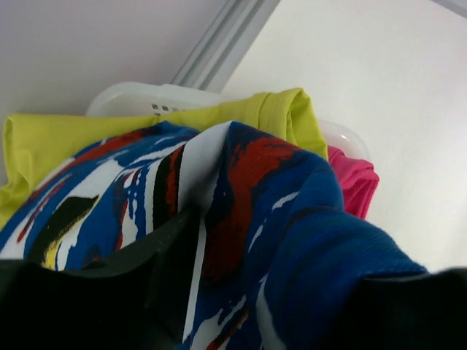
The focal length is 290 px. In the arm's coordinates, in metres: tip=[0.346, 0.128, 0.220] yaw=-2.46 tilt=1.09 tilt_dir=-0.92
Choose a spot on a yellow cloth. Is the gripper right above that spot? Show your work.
Yellow cloth: pixel (38, 141)
Where the gripper would land: (239, 212)
Gap right in the image ~ -0.144 m
Gap up in the image ~ 0.055 m
Image right, in the arm's axes = (cos(yaw), sin(yaw)) = (cos(-2.46), sin(-2.46)) = (-0.777, -0.630)
Image up, in the arm's axes = (-sin(yaw), cos(yaw)) = (0.630, -0.777)
Move = gap right * image right + gap up * image up = -0.144 * (-0.777, -0.630) + 0.055 * (0.630, -0.777) = (0.147, 0.048) m
Goal = tip + move = (0.346, 0.128) + (0.147, 0.048) = (0.493, 0.176) m
Distance to move = sqrt(0.147**2 + 0.048**2) = 0.155 m
Lined up (within 0.02 m)? 0.155 >= 0.02, so no
